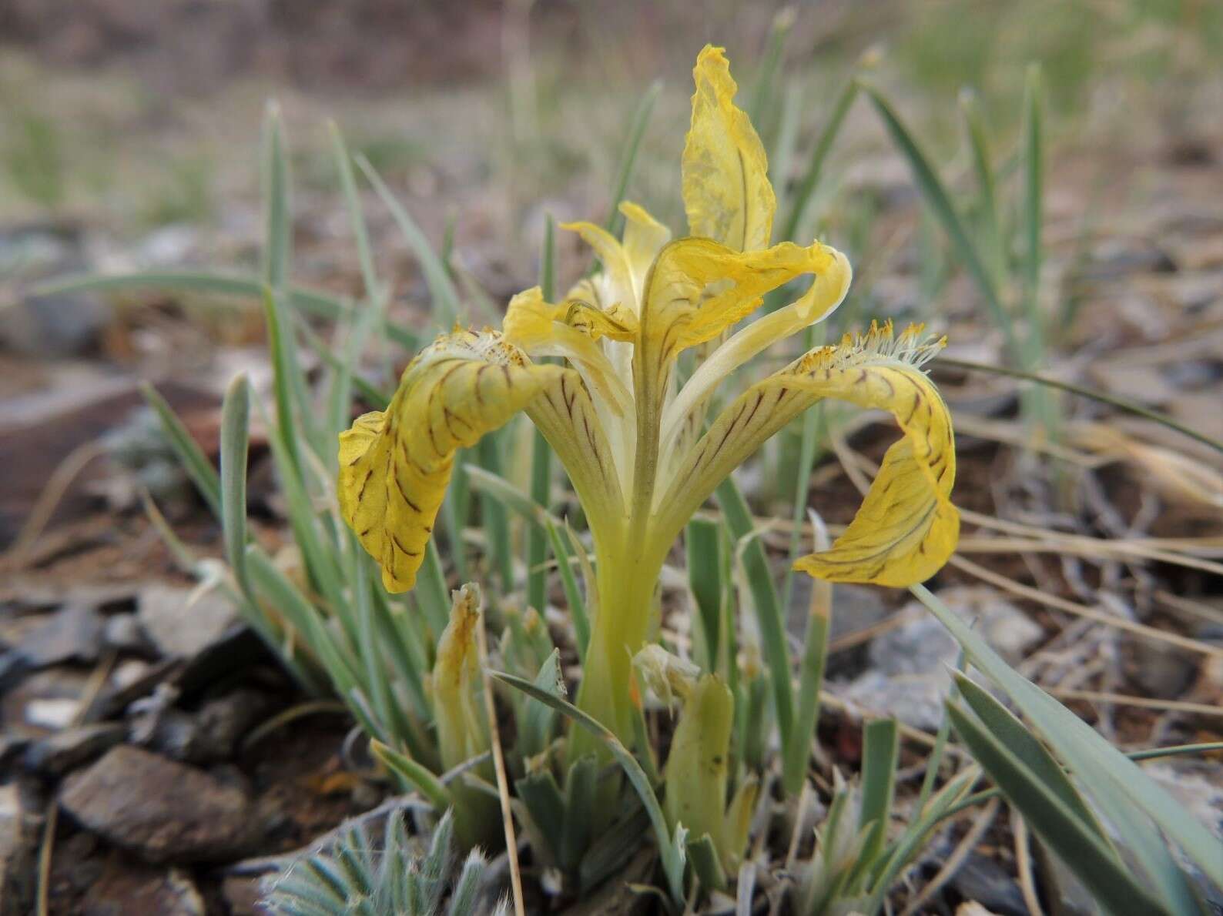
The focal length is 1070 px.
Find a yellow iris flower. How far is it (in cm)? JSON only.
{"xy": [647, 404], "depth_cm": 7.9}
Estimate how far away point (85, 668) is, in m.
0.12
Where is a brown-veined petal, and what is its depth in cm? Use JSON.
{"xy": [905, 473], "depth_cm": 7.4}
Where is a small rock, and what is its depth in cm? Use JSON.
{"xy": [933, 654], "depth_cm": 11.9}
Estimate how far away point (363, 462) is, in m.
0.07
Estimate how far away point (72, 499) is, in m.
0.17
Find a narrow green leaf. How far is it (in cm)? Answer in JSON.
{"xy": [542, 455], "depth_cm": 10.3}
